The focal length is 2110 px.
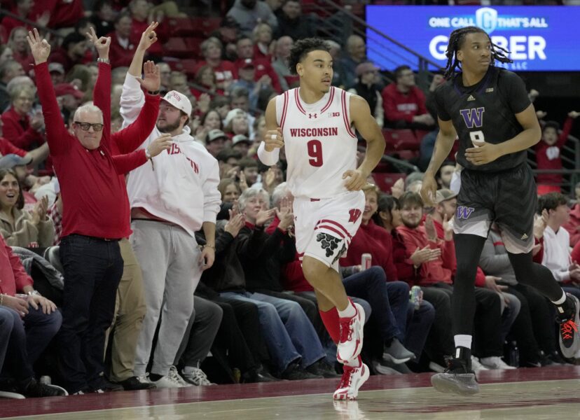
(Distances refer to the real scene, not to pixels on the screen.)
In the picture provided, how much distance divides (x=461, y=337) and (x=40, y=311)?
10.5 feet

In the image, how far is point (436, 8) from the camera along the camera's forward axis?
34.6 m

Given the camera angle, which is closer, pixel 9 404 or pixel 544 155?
pixel 9 404

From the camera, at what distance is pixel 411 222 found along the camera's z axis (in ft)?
63.7

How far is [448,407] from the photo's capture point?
10719 mm

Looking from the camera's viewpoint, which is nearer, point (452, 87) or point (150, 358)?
point (452, 87)

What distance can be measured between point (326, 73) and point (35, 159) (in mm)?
7144

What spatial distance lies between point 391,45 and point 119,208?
20.7m

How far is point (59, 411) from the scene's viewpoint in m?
11.2

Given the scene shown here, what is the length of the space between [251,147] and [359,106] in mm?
10604

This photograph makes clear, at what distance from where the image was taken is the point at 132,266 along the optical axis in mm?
14742

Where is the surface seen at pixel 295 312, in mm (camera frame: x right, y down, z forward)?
(47, 806, 16594)

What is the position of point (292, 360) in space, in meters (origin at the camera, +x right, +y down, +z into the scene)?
(0.02, 1.16, 16.25)

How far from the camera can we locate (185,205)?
15.4 meters

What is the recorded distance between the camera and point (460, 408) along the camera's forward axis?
10547 mm

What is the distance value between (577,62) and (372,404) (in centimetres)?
2472

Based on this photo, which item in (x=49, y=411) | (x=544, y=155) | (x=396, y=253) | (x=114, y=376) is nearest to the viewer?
(x=49, y=411)

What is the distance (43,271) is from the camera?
14484mm

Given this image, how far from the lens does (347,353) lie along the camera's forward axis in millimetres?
12312

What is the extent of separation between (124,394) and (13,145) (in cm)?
782

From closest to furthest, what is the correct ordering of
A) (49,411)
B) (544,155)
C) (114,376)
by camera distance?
(49,411)
(114,376)
(544,155)

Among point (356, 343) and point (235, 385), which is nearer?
point (356, 343)

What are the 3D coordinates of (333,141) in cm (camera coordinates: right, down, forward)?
(26, -41, 1254)
